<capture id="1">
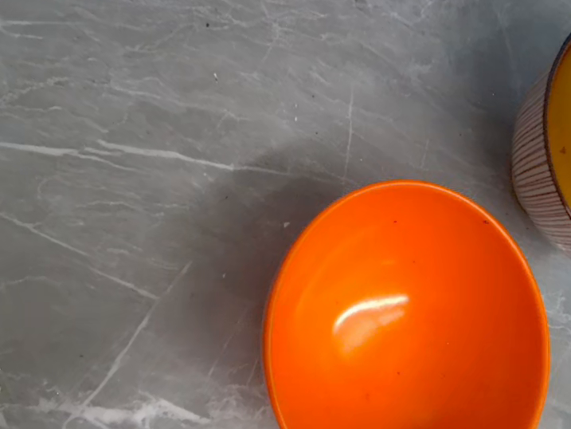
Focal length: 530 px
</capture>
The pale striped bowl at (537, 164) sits 22.5 centimeters from the camera.
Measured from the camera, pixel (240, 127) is 24.5 centimeters away.
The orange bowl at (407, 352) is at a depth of 23.0 centimeters.
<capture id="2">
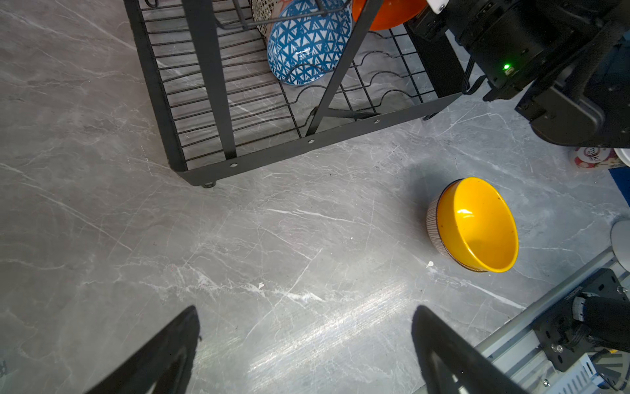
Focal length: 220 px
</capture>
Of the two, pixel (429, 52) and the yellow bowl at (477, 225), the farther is pixel (429, 52).
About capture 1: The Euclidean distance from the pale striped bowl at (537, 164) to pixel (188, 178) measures 14.5 centimeters.
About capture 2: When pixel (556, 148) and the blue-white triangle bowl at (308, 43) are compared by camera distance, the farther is pixel (556, 148).
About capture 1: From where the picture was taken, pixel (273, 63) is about 25.5 centimeters away.
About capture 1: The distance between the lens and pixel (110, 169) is 22.4 centimeters.
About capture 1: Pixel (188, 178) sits 23.3 centimeters from the camera.
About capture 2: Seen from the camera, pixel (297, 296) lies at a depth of 28.1 centimeters.
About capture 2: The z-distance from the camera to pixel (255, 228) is 29.0 centimeters.
